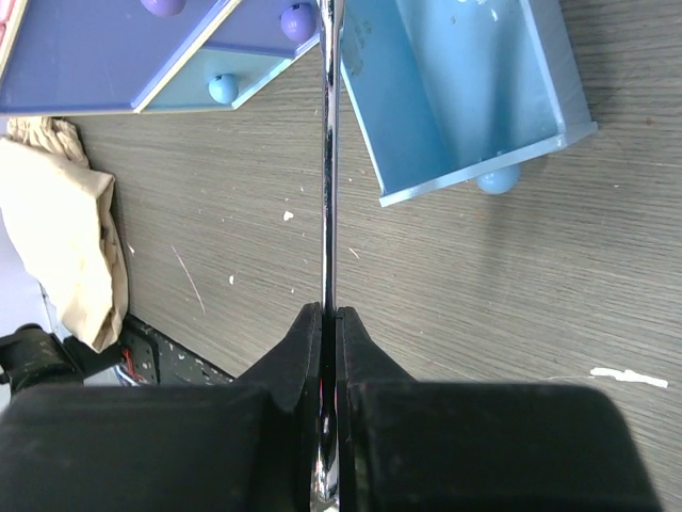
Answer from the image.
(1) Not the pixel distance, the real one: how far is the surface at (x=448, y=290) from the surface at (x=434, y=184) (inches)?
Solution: ~4.4 inches
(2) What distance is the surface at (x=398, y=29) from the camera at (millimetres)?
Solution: ~215 millimetres
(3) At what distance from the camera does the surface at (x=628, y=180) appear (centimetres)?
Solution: ~18.5 centimetres
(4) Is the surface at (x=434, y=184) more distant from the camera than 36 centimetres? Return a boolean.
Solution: false
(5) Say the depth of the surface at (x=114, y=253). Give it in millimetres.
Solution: ~513 millimetres
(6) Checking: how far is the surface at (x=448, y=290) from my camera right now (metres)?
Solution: ~0.256 metres
